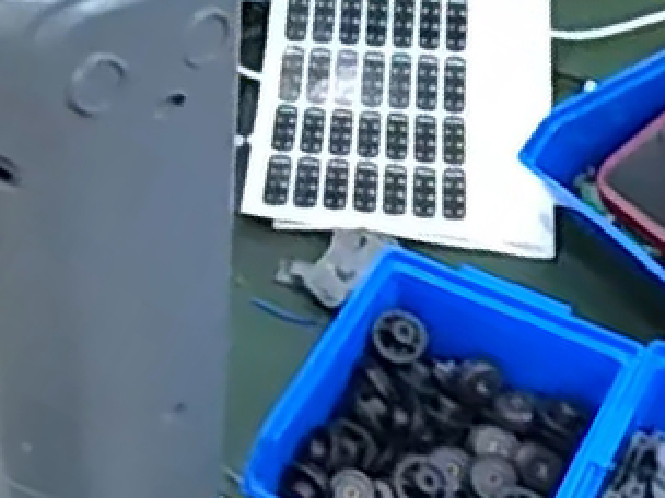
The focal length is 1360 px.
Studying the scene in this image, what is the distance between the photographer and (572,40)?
31.16 inches

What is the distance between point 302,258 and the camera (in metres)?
0.67

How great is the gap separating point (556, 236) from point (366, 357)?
152 millimetres

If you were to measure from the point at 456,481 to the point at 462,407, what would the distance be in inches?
1.50

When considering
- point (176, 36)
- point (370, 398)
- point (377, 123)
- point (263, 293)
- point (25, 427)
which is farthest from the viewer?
point (377, 123)

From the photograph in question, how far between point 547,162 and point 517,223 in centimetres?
3.6

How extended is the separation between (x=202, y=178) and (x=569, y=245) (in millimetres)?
371

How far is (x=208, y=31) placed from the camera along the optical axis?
0.32 metres

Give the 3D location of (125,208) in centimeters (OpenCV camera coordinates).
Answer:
(-5.4, -1.1, 35.3)

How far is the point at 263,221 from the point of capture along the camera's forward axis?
691mm

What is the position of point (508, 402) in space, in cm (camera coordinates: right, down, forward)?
(7.5, 6.6, 58.6)

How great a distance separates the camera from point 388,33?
30.83 inches

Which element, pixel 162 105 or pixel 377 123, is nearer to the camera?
pixel 162 105

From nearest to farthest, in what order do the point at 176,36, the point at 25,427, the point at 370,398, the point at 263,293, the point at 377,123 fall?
the point at 176,36, the point at 25,427, the point at 370,398, the point at 263,293, the point at 377,123

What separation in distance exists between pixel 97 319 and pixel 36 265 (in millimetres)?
30

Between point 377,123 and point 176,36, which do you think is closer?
point 176,36

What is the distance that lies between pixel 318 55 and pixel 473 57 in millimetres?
87

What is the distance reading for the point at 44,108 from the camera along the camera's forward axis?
1.002 ft

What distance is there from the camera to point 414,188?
2.312 ft

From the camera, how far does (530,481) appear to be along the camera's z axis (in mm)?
567

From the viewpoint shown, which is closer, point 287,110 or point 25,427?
point 25,427

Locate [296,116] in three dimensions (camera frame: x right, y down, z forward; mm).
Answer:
(-20, -72, 745)

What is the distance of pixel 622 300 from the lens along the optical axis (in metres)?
0.68
